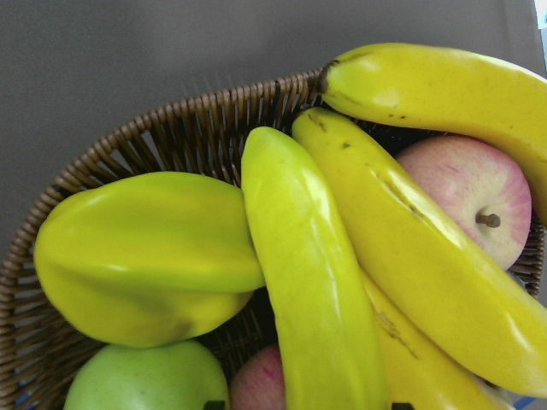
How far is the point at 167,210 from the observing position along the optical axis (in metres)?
0.147

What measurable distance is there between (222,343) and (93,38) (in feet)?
0.569

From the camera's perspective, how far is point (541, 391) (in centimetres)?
15.9

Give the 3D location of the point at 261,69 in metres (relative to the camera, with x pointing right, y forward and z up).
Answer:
(-0.007, 0.225, 0.077)

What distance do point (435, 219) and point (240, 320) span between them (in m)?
0.124

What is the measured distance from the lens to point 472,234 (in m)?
0.185

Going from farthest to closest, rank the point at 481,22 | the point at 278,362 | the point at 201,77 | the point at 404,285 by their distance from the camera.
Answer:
the point at 481,22
the point at 201,77
the point at 278,362
the point at 404,285

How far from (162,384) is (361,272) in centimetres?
9.4

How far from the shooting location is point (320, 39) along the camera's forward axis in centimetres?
23.6

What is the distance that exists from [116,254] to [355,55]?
4.90 inches

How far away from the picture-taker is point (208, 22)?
0.694ft

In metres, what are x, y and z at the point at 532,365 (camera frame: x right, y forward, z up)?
(0.103, 0.157, -0.065)

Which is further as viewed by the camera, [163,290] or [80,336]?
[80,336]

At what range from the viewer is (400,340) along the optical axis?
6.70 inches

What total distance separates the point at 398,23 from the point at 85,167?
210 mm

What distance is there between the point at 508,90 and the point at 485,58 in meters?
0.018

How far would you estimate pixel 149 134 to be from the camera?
0.590 ft

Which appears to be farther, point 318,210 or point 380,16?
point 380,16

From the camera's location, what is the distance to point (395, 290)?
167 mm

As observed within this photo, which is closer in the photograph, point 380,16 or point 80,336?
point 80,336

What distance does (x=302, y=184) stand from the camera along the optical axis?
0.458 feet

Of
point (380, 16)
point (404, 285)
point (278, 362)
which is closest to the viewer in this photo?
point (404, 285)

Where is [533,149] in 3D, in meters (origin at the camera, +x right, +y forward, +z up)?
(0.129, 0.195, 0.027)
